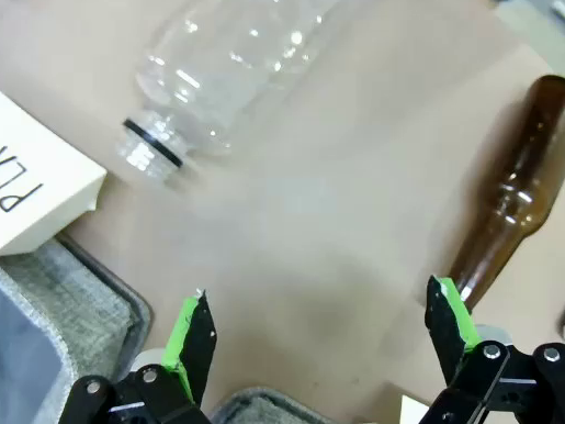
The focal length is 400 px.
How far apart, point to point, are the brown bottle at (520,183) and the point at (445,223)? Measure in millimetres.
Around 59 mm
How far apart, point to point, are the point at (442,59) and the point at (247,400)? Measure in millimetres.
Around 278 mm
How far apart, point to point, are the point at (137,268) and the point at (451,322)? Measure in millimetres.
Around 195 mm
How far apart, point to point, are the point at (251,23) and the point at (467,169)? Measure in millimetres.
Around 179 mm
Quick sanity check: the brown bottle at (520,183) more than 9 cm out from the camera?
Yes
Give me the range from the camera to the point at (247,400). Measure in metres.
Around 0.240 m
